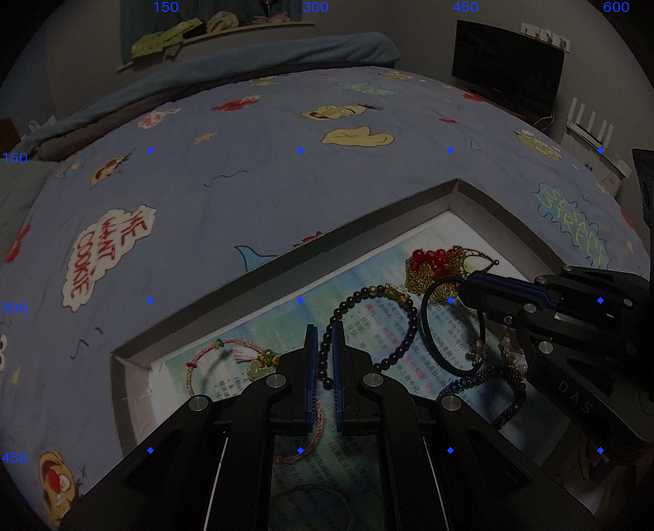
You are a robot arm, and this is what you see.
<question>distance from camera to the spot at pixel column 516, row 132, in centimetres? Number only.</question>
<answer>40.1</answer>
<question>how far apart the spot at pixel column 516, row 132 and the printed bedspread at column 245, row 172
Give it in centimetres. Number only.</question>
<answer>59.5</answer>
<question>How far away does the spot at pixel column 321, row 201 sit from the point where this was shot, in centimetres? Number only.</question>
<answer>22.8</answer>
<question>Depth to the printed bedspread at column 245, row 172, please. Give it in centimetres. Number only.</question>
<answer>27.1</answer>
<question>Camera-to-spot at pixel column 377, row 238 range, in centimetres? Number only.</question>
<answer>17.8</answer>
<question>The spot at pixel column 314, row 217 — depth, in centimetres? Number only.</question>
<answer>21.5</answer>
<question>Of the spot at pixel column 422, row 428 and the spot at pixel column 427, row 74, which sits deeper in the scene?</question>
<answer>spot at pixel column 427, row 74</answer>
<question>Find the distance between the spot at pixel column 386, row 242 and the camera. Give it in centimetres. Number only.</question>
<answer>18.4</answer>
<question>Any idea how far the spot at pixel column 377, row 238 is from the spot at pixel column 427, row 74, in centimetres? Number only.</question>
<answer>199.9</answer>
